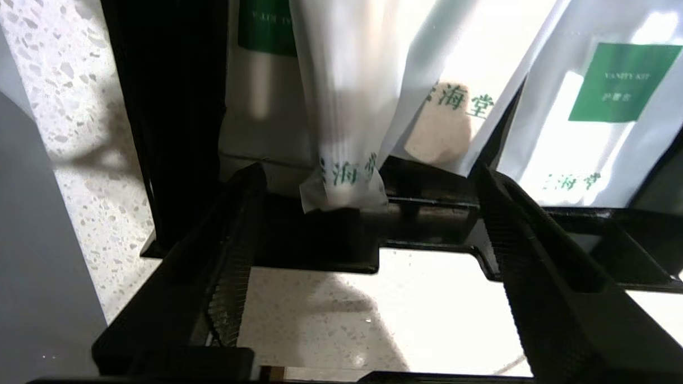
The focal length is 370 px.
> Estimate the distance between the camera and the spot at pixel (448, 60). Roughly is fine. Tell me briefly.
I'd estimate 127 mm.
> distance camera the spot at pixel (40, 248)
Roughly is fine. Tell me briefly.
About 197 mm from the camera.
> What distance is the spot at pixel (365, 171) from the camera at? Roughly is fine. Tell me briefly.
It's about 126 mm away.
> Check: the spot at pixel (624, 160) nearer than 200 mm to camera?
Yes.
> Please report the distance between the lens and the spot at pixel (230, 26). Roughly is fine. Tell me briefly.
Somewhere near 119 mm.
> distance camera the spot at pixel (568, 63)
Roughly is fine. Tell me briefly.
I'd say 128 mm.
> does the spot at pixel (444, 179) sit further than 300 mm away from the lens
No.
